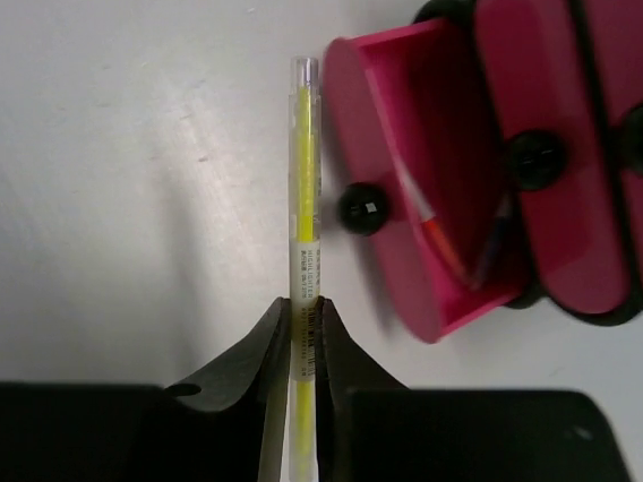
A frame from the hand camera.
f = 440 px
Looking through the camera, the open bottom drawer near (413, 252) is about 0.24 metres away.
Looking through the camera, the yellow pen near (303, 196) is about 0.14 metres away.
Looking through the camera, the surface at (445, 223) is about 0.30 metres away.
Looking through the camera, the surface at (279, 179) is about 0.26 metres away.
